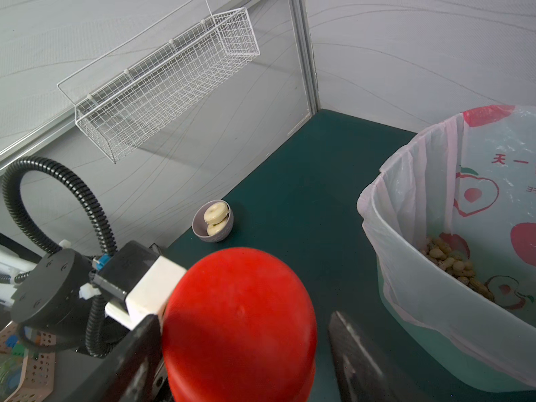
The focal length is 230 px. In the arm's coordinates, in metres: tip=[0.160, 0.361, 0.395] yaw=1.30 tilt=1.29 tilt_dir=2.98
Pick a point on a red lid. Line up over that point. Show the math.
Red lid: at (239, 334)
Spot straight below the gripper: below the image
Offset right in the image ≈ 0.001 m
Offset up in the image ≈ -0.004 m
Image right, in the arm's axes = (cos(yaw), sin(yaw)) = (cos(1.30), sin(1.30)) = (0.267, 0.964)
Image up, in the arm's axes = (-sin(yaw), cos(yaw)) = (-0.964, 0.267)
Move = offset right × image right + offset up × image up = 0.001 × (0.267, 0.964) + (-0.004) × (-0.964, 0.267) = (0.004, 0.000) m
Goal = tip + move = (0.160, 0.361) + (0.004, 0.000) = (0.164, 0.361) m
Length of the move = √(0.004² + 0.000²) = 0.004 m
Lined up already (within 0.02 m)? 0.004 < 0.02, so yes
